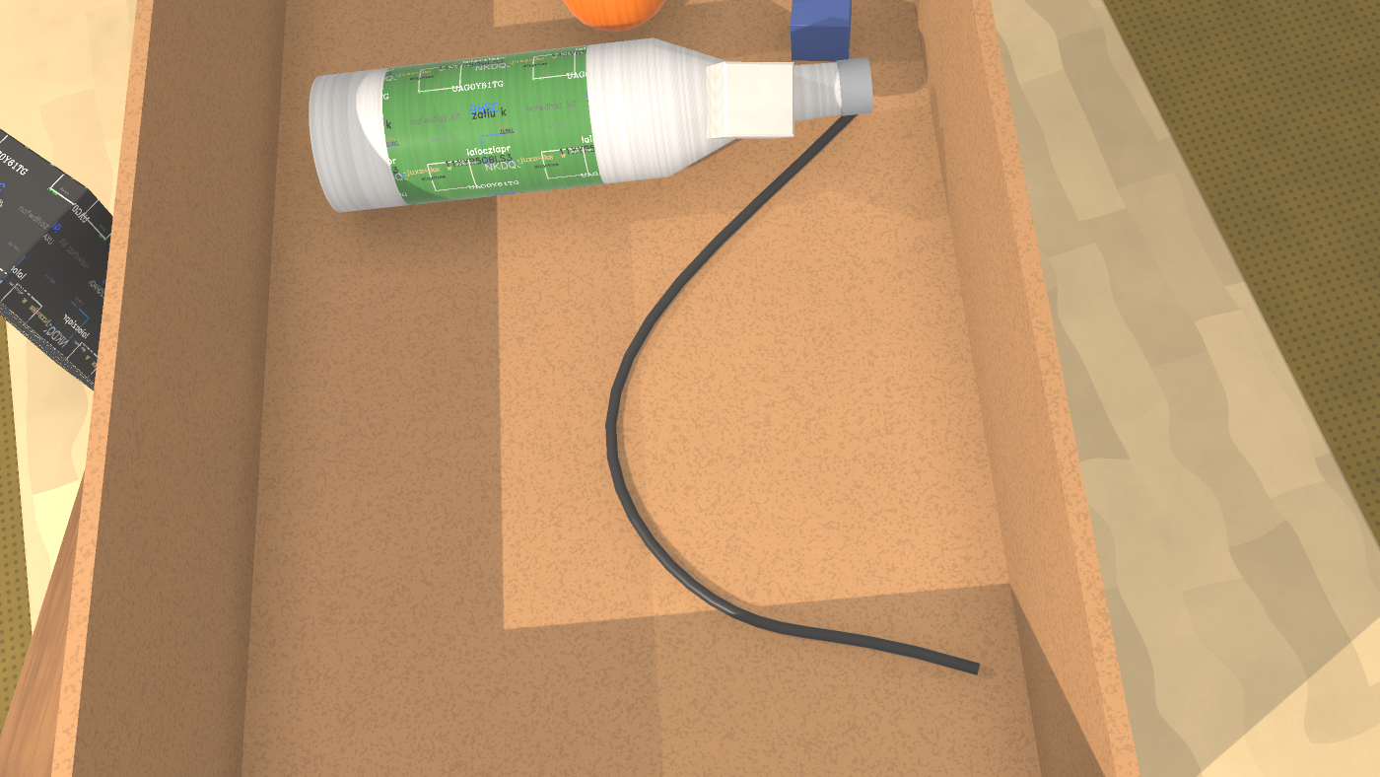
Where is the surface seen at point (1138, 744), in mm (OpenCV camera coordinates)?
(211, 168, 678)

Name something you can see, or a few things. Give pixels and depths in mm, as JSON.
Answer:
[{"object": "cube", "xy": [750, 100], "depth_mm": 739}, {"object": "block", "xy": [820, 30], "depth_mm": 818}]

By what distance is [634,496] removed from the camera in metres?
0.75

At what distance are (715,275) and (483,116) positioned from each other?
151mm

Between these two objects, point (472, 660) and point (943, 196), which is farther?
point (943, 196)

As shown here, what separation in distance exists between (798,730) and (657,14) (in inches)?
17.12

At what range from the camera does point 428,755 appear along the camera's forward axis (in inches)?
27.61

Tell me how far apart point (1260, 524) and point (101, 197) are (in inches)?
26.54

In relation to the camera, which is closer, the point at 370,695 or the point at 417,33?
the point at 370,695

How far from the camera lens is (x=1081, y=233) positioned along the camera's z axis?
0.79 meters

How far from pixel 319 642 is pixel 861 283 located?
1.118 ft

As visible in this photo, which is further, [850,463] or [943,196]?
[943,196]

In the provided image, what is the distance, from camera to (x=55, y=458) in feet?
2.59

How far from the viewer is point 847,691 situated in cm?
69.6

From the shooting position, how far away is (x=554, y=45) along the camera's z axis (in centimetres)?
86.7

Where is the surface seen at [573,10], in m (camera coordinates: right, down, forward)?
(-0.068, -0.219, 0.835)

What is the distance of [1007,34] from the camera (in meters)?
0.85

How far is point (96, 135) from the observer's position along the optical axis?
0.88 metres
